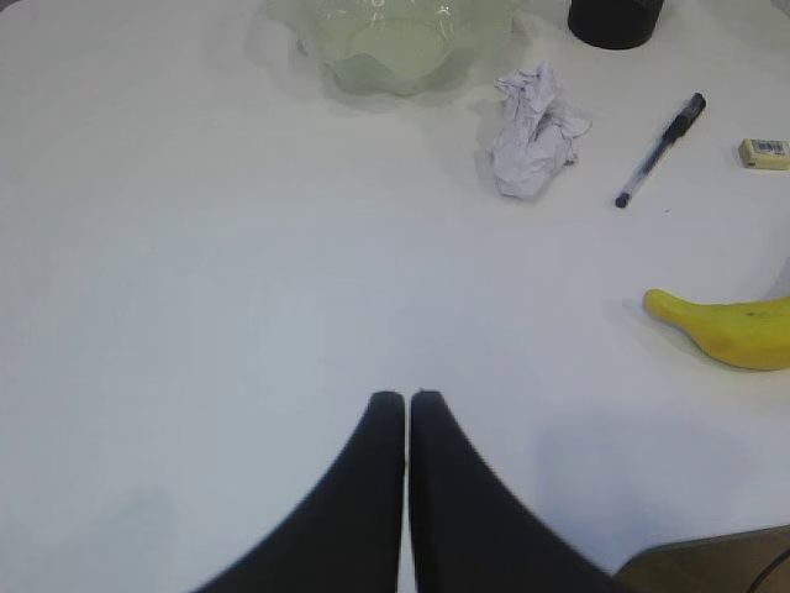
### How far left or right, up or down, and forward or back must the fingertips move to reach the paper at column 533, row 135?
a. right: 10.0 cm / up: 0.7 cm / forward: 36.7 cm b. left: 10.0 cm / up: 0.7 cm / forward: 36.7 cm
a. right: 10.0 cm / up: 0.7 cm / forward: 36.7 cm

